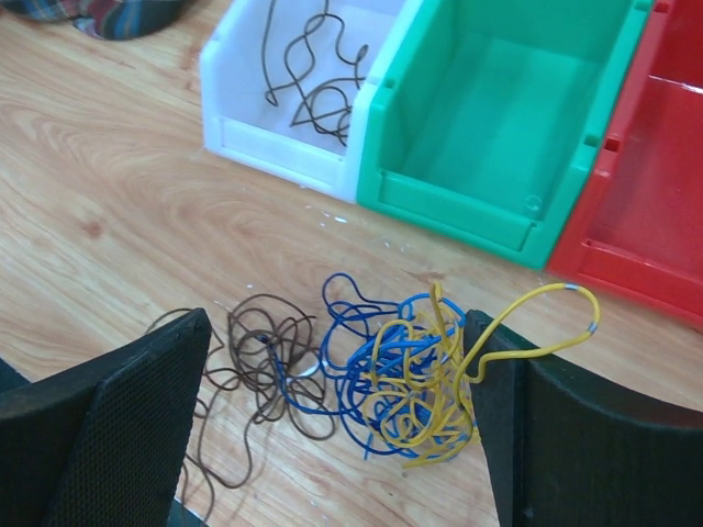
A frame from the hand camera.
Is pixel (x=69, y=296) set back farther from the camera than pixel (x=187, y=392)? yes
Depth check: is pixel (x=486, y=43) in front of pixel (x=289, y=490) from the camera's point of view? no
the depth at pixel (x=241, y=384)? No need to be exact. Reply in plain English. That's 31 centimetres.
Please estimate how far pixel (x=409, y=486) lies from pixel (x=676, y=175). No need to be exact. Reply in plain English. Just about 26 centimetres.
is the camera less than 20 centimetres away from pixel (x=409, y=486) no
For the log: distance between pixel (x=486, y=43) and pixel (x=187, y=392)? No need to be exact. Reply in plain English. I'd say 33 centimetres.
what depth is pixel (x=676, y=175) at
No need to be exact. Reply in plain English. It's about 30 centimetres away.
